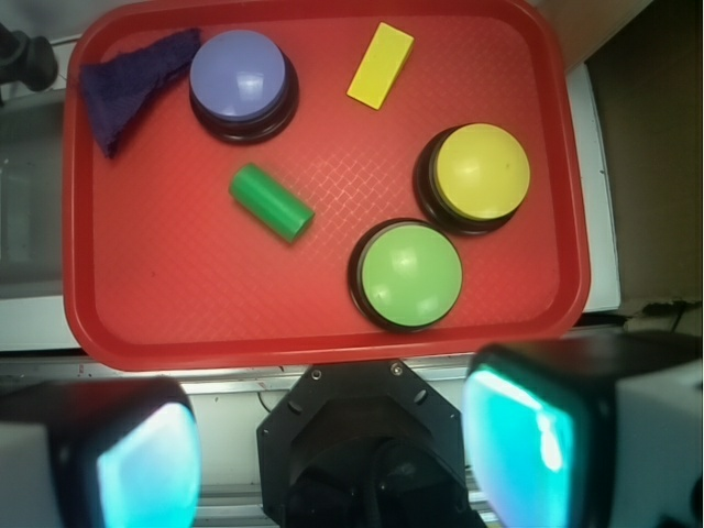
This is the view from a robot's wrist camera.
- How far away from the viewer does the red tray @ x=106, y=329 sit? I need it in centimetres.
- 28.1 centimetres
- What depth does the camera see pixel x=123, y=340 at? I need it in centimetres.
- 28.1 centimetres
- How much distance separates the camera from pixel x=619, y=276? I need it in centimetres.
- 30.1 centimetres
